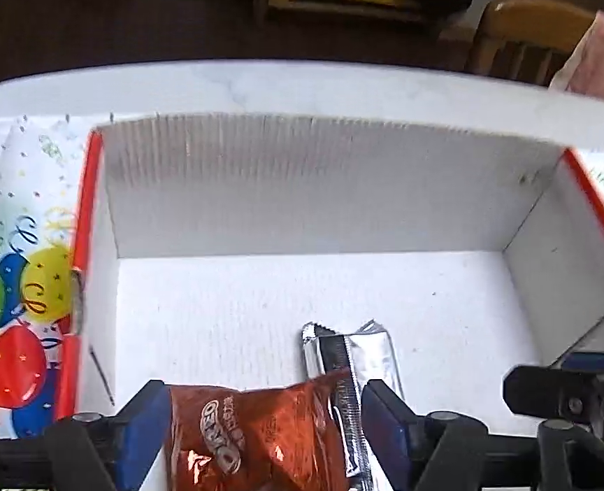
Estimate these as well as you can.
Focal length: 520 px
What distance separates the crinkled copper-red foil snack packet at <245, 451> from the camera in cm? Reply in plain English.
It's 21.4 cm away.

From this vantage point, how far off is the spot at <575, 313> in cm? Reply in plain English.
Depth: 29.0 cm.

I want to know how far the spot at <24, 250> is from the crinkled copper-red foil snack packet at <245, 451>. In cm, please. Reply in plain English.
I'd say 20.3 cm.

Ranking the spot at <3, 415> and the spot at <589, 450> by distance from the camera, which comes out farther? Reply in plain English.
The spot at <3, 415> is further away.

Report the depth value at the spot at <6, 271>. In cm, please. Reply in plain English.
I'd say 29.5 cm.

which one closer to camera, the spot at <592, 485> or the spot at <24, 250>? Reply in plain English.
Closer: the spot at <592, 485>

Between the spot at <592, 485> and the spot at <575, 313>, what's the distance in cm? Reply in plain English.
About 24.2 cm.

